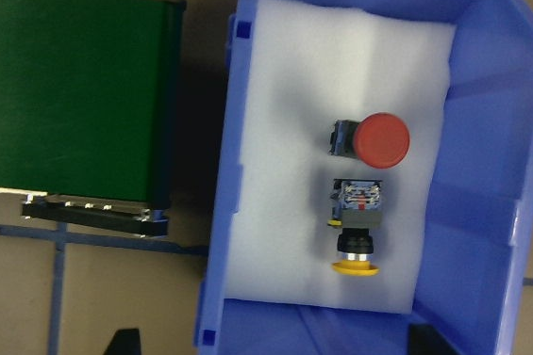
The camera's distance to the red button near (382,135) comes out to 30.0 centimeters.
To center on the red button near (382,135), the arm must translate right.
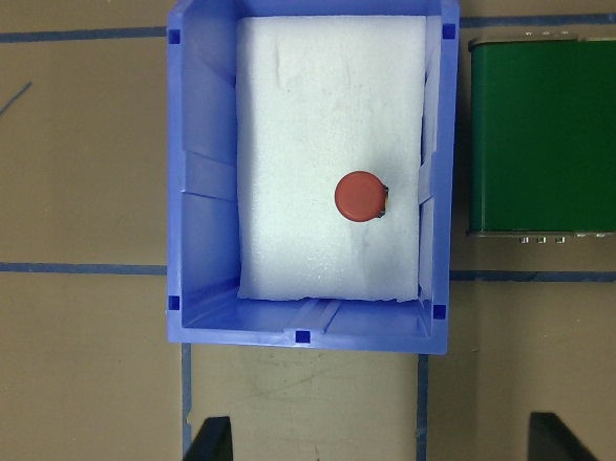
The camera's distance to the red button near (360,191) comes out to 36.3 centimeters.
